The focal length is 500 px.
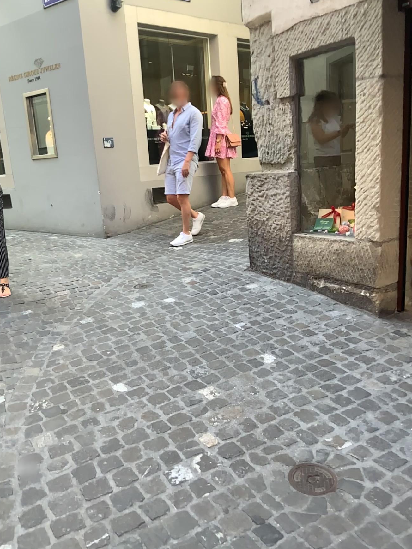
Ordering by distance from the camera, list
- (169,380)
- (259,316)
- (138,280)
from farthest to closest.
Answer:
(138,280) > (259,316) > (169,380)

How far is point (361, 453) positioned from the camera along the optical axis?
2029 mm

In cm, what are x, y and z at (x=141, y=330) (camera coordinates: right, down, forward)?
(-43, 37, 333)

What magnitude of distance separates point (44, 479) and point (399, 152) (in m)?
2.69

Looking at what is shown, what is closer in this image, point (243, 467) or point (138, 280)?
point (243, 467)

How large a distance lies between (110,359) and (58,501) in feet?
3.80

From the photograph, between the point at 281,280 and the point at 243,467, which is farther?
the point at 281,280

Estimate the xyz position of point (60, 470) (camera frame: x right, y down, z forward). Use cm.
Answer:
(-58, 78, 201)

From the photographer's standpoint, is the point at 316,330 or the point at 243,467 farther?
the point at 316,330

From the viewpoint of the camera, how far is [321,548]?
1.60 meters

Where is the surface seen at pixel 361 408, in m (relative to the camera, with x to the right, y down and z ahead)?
(0.72, 0.62, 2.33)

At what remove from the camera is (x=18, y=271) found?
4.96 metres

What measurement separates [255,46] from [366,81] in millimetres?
1068

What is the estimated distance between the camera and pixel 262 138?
13.2 ft

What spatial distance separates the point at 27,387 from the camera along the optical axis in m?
2.66

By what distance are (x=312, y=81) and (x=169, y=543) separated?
3.27 m

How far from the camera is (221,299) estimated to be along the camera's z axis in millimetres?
3754

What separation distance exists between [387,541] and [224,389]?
3.60ft

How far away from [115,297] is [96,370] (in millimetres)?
1267

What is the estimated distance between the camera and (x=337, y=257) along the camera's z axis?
357cm

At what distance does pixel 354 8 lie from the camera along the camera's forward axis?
3.10 m

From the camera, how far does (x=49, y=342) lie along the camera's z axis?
3235mm

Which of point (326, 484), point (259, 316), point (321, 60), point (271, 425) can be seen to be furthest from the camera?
point (321, 60)
